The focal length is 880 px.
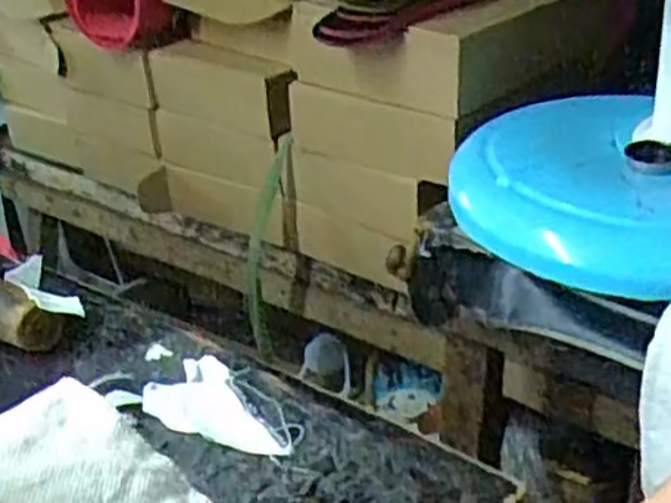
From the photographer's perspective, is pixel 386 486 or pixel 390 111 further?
pixel 390 111

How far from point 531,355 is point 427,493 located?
0.370 meters

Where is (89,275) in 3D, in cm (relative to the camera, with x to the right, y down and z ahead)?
(-51.6, 5.1, 183.0)

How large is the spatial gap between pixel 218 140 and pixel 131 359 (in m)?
0.668

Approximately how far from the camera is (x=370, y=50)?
0.796 meters

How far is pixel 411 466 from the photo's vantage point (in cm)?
33.4

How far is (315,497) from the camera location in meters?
0.321

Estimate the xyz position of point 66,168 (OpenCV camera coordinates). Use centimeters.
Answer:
(-42.7, -13.2, 139.0)

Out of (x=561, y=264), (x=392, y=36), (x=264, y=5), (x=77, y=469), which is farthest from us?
(x=264, y=5)

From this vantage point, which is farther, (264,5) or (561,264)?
(264,5)

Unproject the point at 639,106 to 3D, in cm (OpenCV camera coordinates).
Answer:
(26.4, -12.6, 76.6)

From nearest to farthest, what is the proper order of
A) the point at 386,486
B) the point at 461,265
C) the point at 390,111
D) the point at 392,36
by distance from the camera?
the point at 386,486 → the point at 461,265 → the point at 392,36 → the point at 390,111

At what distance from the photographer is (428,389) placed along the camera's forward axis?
1098 mm

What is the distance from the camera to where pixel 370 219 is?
3.067ft

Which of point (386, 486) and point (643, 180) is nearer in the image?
point (386, 486)

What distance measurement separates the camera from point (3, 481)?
0.666 feet

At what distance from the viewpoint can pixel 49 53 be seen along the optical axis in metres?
1.264

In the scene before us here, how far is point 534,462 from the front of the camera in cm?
97.4

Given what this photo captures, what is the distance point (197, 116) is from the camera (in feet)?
3.426

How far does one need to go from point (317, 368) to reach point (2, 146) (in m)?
0.742

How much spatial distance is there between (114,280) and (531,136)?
1260mm

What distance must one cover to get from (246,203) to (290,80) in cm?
22.8

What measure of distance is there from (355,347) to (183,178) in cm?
31.7
